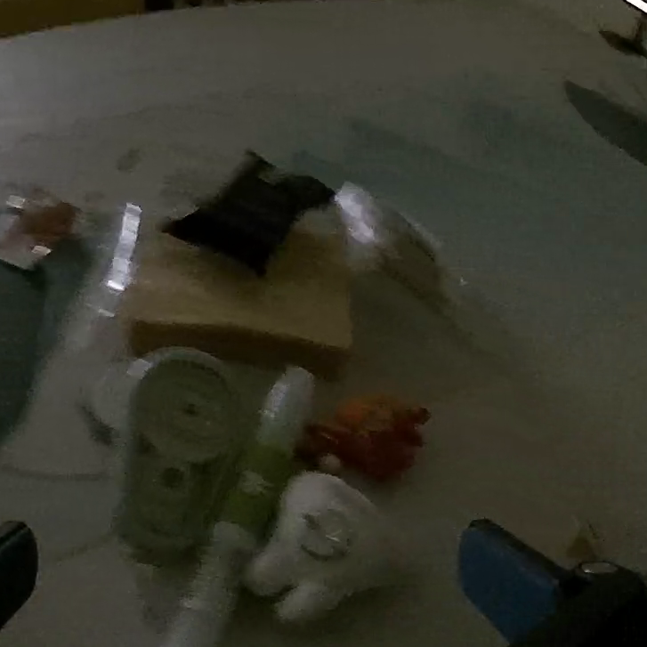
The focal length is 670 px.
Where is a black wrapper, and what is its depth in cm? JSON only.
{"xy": [253, 212], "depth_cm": 29.5}
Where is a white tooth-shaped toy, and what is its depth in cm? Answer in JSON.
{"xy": [324, 550], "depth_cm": 22.0}
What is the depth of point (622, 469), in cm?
28.0
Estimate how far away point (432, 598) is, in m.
0.235
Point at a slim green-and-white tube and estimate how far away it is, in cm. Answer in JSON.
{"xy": [257, 488], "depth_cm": 23.8}
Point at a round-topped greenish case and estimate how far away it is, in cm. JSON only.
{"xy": [181, 452], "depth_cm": 24.2}
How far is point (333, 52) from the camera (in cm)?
53.0
